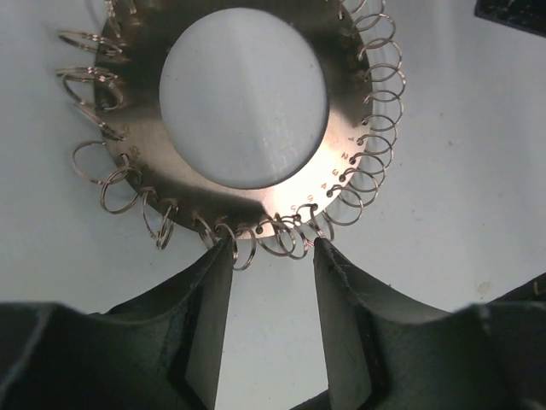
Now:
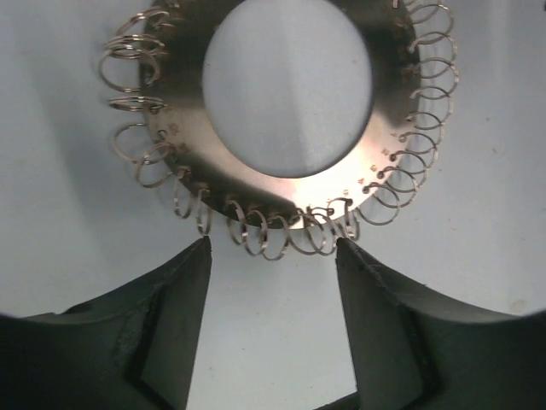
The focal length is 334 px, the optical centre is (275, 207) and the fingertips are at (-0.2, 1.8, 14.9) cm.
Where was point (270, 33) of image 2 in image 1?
[224, 50]
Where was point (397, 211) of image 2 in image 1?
[361, 210]
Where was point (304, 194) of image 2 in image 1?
[270, 203]
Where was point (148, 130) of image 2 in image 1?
[107, 149]
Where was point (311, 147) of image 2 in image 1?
[275, 150]
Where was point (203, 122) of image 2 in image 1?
[164, 143]
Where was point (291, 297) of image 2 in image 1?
[268, 298]
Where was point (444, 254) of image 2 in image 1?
[411, 247]
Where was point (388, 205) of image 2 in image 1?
[353, 205]
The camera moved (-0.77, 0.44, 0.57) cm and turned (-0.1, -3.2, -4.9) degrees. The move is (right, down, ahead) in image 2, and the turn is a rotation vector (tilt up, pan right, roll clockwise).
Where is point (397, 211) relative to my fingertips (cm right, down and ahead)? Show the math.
Match in image 1: (361, 210)
Lens distortion: small
Corrected for the turn = (361, 210) rotated by (0.1, 3.2, 4.9) degrees = (381, 218)
Parallax in x = 381 - 397 = -16 px
Pixels from centre = 381 - 275 = 106 px
Depth = (focal length * move right - pixels from centre * move ahead) / parallax = (334 * (-0.77) - 106 * 0.57) / (-16) = (-257.18 - 60.42) / (-16) = -317.6 / (-16) = 19.9 cm
Right of the camera = (x - centre x) * depth / focal length = (397 - 275) * 19.9 / 334 = 7.3 cm
Down from the camera = (y - centre y) * depth / focal length = (211 - 207) * 19.9 / 334 = 0.2 cm
From the fingertips = (right, down, depth) - fingertips = (7.3, 0.2, 19.9) - (-0.2, 1.8, 14.9) = (7.5, -1.6, 5.0) cm
Would the fingertips close on that exact spot? no
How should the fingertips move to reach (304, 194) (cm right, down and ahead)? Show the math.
Match in image 1: (270, 203)
Lens distortion: small
Corrected for the turn = (270, 203) rotated by (0.1, 3.2, 4.9) degrees = (289, 203)
Parallax in x = 289 - 304 = -15 px
Pixels from centre = 289 - 275 = 14 px
Depth = (focal length * move right - pixels from centre * move ahead) / parallax = (334 * (-0.77) - 14 * 0.57) / (-15) = (-257.18 - 7.98) / (-15) = -265.16 / (-15) = 17.7 cm
Right of the camera = (x - centre x) * depth / focal length = (304 - 275) * 17.7 / 334 = 1.5 cm
Down from the camera = (y - centre y) * depth / focal length = (194 - 207) * 17.7 / 334 = -0.7 cm
From the fingertips = (right, down, depth) - fingertips = (1.5, -0.7, 17.7) - (-0.2, 1.8, 14.9) = (1.7, -2.5, 2.8) cm
Would the fingertips close on that exact spot? no
